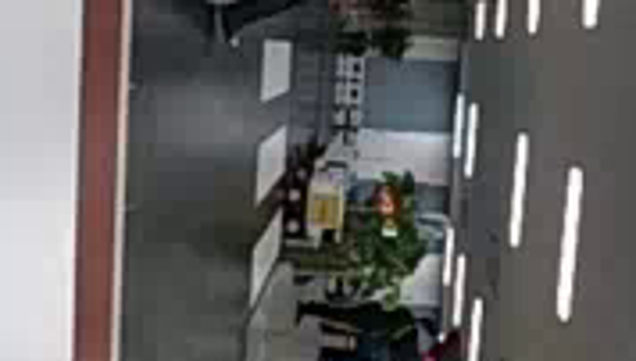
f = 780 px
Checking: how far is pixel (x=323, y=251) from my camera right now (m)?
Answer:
8.18 meters
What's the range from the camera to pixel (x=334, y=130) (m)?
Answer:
8.56 meters
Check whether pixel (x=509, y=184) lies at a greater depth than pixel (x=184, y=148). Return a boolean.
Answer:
True
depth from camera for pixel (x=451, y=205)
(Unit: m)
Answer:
8.57 meters
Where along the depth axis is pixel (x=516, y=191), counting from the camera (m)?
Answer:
8.23 meters
